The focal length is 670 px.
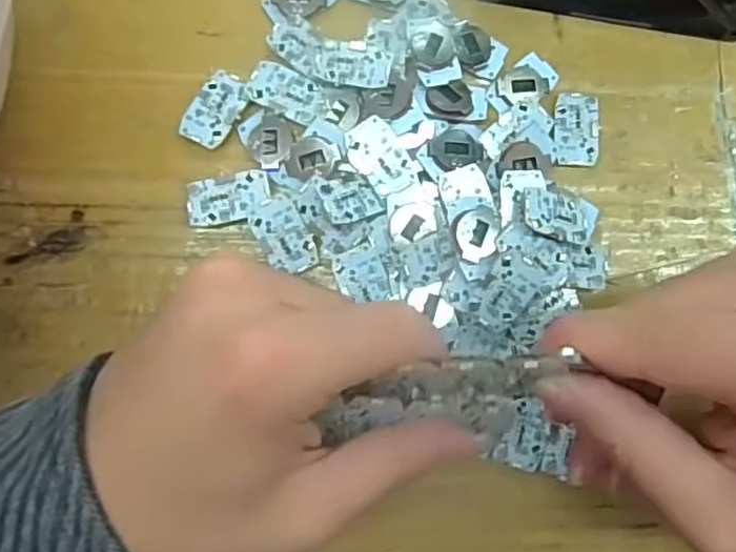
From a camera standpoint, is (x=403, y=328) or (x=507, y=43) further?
(x=507, y=43)

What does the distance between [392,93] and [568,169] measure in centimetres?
7.6

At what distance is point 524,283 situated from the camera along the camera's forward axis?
23.6cm

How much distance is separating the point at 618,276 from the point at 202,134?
17.0 cm

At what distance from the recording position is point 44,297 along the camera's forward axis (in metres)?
0.272

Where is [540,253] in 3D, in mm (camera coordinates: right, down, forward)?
(65, -9, 242)

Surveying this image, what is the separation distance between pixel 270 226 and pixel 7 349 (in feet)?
0.333

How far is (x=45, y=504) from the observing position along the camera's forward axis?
0.627ft

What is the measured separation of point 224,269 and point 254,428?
42mm

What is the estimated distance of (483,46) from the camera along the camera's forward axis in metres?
0.257

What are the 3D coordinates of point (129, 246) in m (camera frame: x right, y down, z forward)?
(-0.086, -0.014, 0.272)

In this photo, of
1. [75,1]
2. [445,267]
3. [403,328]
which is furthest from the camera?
[75,1]

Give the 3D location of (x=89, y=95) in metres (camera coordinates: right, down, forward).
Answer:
(-0.105, -0.073, 0.274)

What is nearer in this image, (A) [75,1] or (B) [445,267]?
(B) [445,267]

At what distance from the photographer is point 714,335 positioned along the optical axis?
155mm

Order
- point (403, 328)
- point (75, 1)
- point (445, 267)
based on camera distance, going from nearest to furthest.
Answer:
point (403, 328) < point (445, 267) < point (75, 1)

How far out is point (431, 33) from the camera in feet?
0.831

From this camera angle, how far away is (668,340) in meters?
0.161

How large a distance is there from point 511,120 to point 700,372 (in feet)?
0.438

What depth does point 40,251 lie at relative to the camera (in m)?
0.273

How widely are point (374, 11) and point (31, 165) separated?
0.143 meters

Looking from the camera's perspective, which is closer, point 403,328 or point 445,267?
point 403,328

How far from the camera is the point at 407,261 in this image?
9.62 inches
